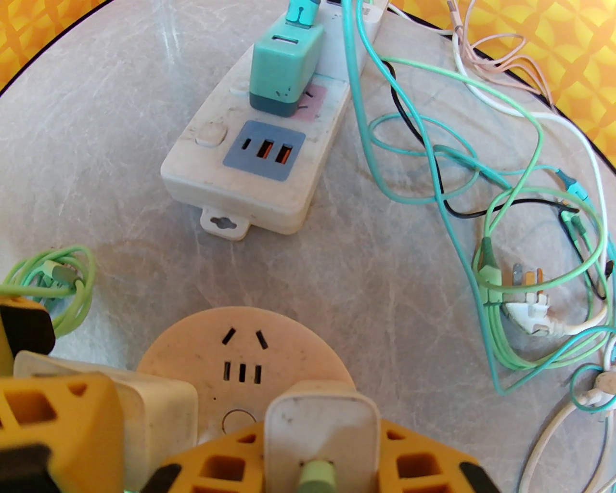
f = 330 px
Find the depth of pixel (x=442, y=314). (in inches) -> Maybe 6.6 in.
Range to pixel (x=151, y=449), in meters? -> Roughly 0.065 m from the viewpoint.
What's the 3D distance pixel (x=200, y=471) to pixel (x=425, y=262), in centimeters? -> Looks like 15.6 cm.
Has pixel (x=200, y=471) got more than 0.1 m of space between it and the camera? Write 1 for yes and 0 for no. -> 0
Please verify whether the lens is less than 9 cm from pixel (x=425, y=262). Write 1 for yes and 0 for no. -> 0
